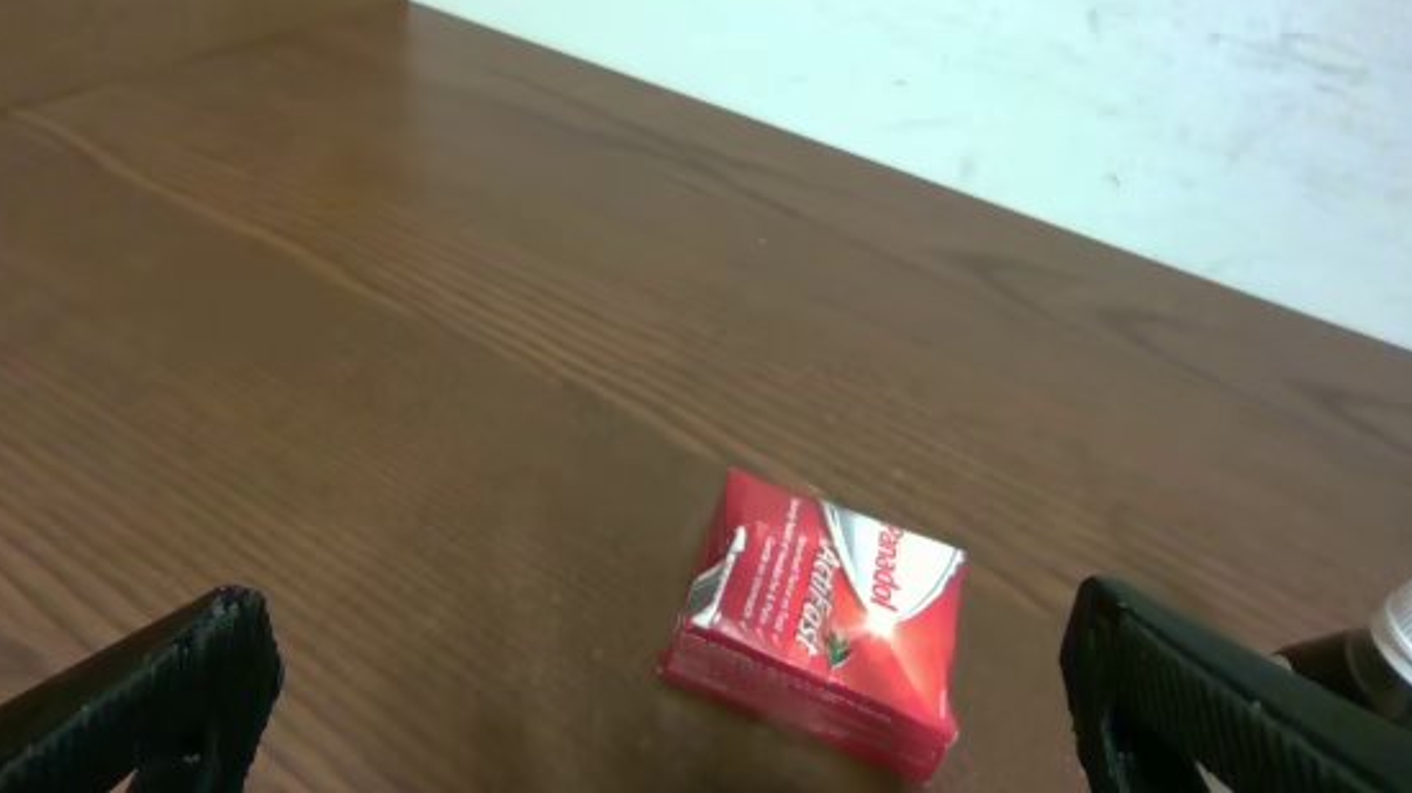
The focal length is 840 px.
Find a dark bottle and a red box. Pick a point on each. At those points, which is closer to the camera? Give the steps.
Dark bottle: at (1390, 663), depth ≈ 19.4 cm
Red box: at (817, 622), depth ≈ 24.9 cm
Compare the depths: 19.4 < 24.9
Closer to the camera: dark bottle
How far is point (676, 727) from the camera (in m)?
0.251
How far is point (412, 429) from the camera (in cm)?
33.1
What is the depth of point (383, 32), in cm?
65.8
